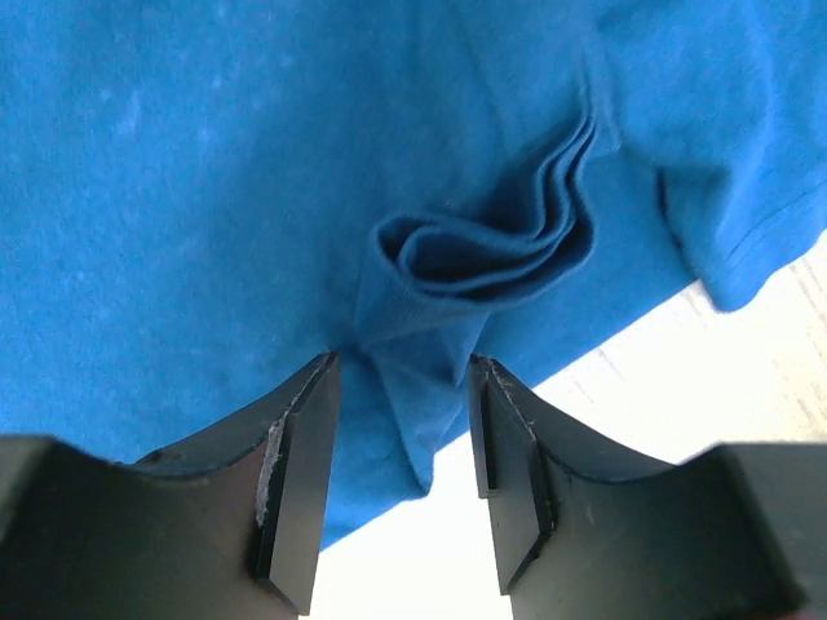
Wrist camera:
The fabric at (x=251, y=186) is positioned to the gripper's left.
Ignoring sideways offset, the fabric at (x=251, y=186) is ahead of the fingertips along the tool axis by 0.022 metres.
